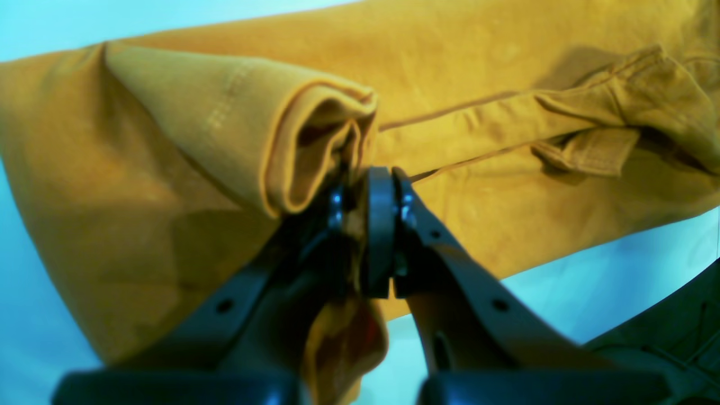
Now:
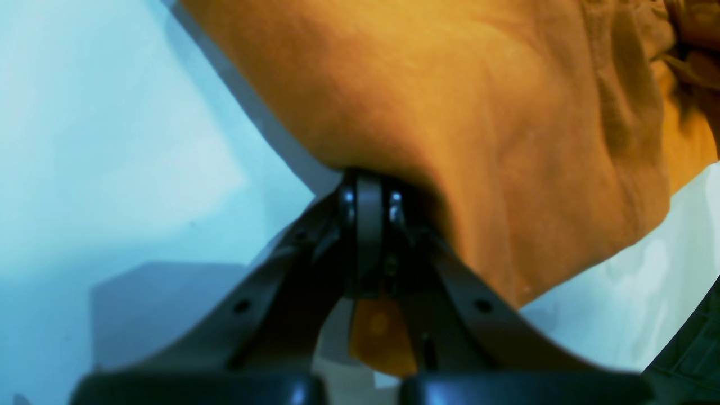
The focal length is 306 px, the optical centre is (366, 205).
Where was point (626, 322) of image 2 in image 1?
[549, 308]
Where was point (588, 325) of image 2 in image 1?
hidden
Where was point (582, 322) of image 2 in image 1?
hidden
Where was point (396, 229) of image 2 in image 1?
on the gripper
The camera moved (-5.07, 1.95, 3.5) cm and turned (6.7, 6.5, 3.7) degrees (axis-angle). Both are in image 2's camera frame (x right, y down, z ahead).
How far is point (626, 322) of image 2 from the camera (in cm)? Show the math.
Same point in image 1: (549, 308)
Lens distortion: small
Without the rotation = (549, 308) rotated by (-6.7, -6.5, -3.7) degrees = (519, 331)
Shift in x = 519 - 626 = -107 px
Pixels from centre = 519 - 366 = 153 px
Depth = (focal length × move right - pixels from centre × move ahead) / shift = (306 × (-5.07) - 153 × 3.5) / (-107) = (-1551.42 - 535.5) / (-107) = -2086.92 / (-107) = 19.5 cm
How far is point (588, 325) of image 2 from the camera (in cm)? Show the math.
Same point in image 1: hidden, so can't triangulate
Estimated depth ≈ 18.0 cm
